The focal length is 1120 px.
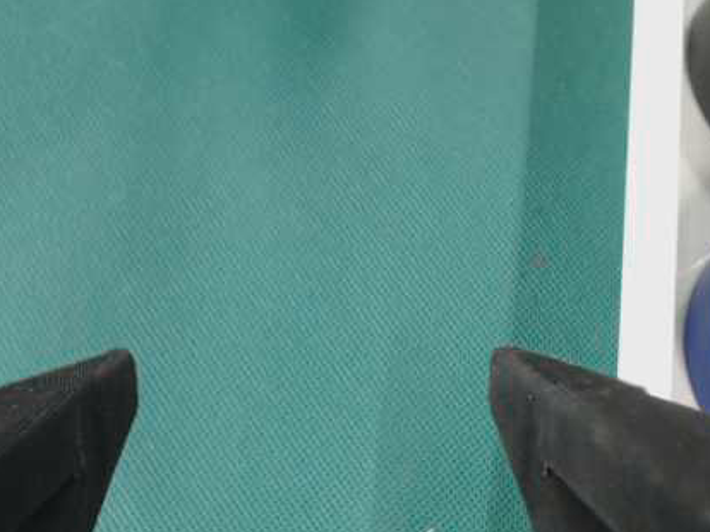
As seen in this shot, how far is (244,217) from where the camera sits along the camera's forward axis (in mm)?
260

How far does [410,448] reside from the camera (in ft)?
0.81

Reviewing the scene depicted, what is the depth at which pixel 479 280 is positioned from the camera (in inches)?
10.35

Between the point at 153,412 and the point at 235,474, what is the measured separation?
23 mm

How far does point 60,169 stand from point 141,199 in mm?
20

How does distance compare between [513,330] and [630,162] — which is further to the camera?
[513,330]

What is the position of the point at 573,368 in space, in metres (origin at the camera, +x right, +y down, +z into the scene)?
(0.027, 0.013, 0.139)

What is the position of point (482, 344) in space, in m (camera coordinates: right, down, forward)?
(0.029, 0.018, 0.258)

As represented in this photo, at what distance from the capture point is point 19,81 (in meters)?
0.26

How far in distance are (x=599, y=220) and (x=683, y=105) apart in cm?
4.0

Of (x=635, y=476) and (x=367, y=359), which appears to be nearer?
(x=635, y=476)

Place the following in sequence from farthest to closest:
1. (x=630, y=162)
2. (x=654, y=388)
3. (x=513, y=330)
(x=513, y=330) > (x=630, y=162) > (x=654, y=388)

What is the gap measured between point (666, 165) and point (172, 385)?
11.4 cm

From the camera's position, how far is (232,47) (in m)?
0.28

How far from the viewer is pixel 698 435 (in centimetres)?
10.8

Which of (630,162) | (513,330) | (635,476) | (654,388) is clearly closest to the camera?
(635,476)

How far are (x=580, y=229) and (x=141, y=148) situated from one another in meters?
0.11

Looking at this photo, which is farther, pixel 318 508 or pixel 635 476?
pixel 318 508

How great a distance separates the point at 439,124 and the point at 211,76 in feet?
0.19

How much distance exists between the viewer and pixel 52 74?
0.872 ft

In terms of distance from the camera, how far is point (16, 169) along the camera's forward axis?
0.839ft

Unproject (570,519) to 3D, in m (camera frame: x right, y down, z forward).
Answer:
(0.025, 0.029, 0.129)

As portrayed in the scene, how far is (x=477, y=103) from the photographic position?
28.0 cm
